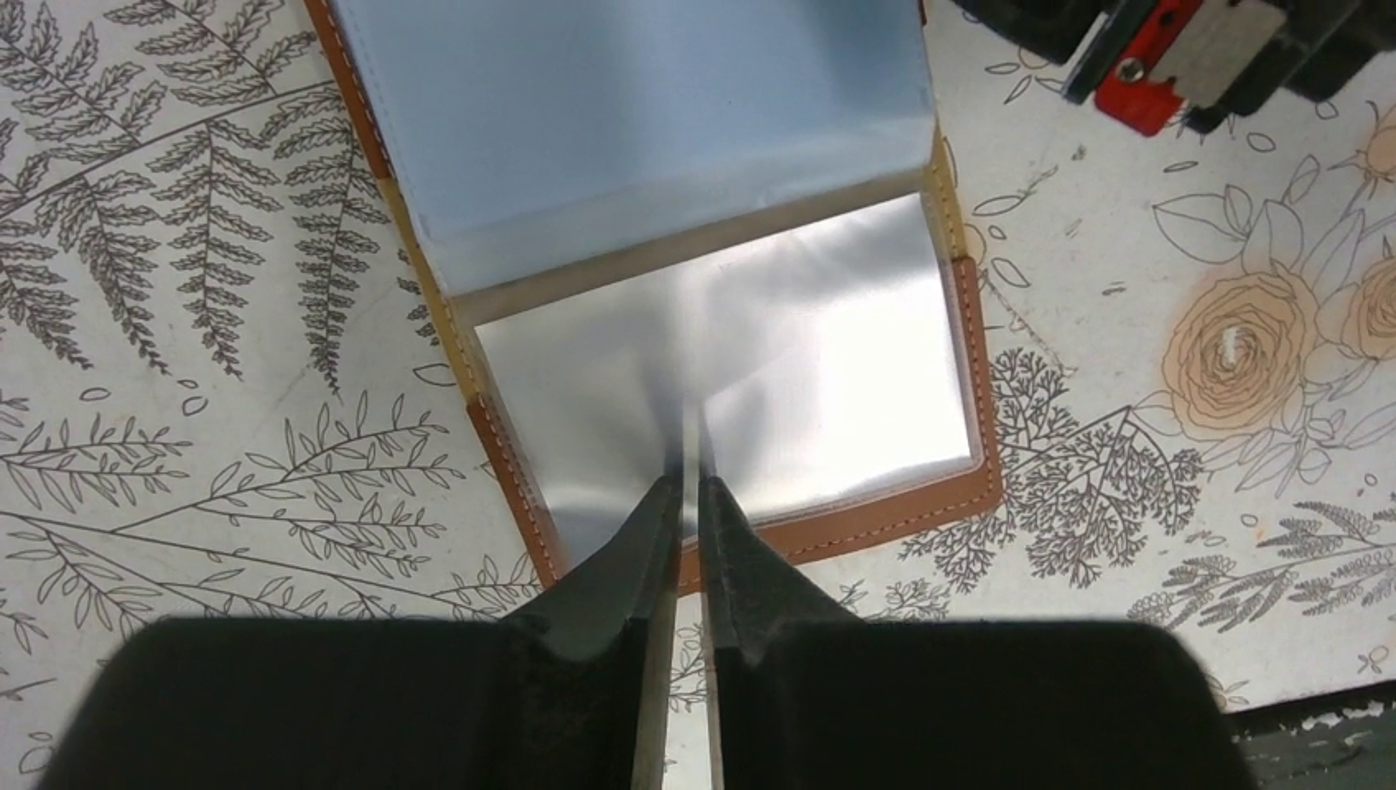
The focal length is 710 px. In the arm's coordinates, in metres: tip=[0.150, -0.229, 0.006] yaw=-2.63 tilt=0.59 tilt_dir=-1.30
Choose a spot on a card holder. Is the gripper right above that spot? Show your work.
Card holder: at (782, 313)
Going straight down, the gripper lands at: (688, 483)
Offset right in the image ~ 0.019 m
Offset up in the image ~ 0.036 m
Image right, in the arm's axes = (cos(yaw), sin(yaw)) = (cos(-2.63), sin(-2.63)) = (-0.872, -0.490)
Image up, in the arm's axes = (-sin(yaw), cos(yaw)) = (0.490, -0.872)
Move = offset right * image right + offset up * image up = 0.019 * (-0.872, -0.490) + 0.036 * (0.490, -0.872) = (0.001, -0.041) m
Goal = tip + move = (0.150, -0.229) + (0.001, -0.041) = (0.151, -0.270) m
Length of the move = sqrt(0.001**2 + (-0.041)**2) = 0.041 m
Lined up (within 0.02 m)? 0.041 >= 0.02, so no
